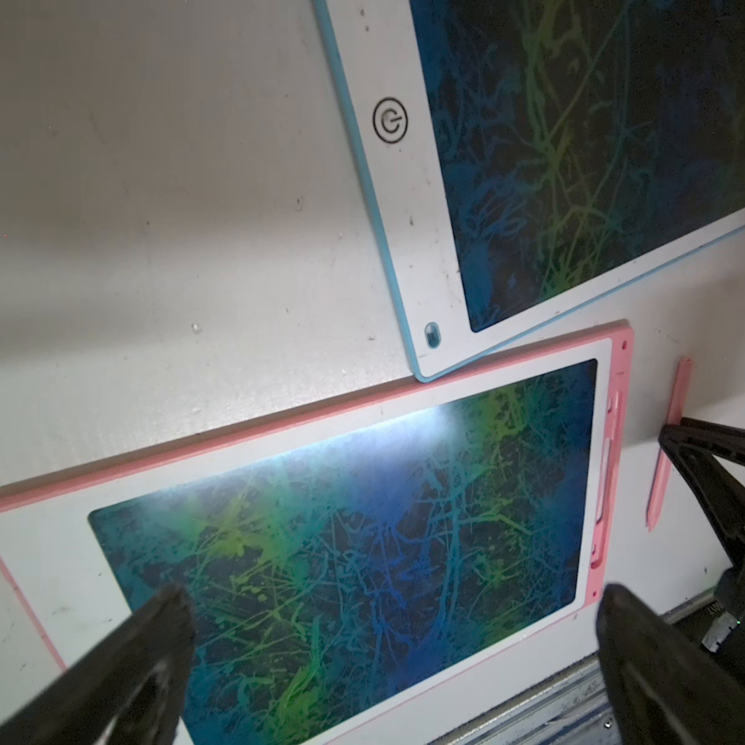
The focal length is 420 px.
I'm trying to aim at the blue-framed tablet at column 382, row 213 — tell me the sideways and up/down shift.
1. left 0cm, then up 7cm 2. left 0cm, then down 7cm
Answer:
1
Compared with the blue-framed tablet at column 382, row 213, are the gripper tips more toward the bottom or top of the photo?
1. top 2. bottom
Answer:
2
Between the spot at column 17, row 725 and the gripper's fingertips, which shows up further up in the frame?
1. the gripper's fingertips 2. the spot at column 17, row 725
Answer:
1
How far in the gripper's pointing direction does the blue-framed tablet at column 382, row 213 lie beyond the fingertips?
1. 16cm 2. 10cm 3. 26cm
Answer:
2
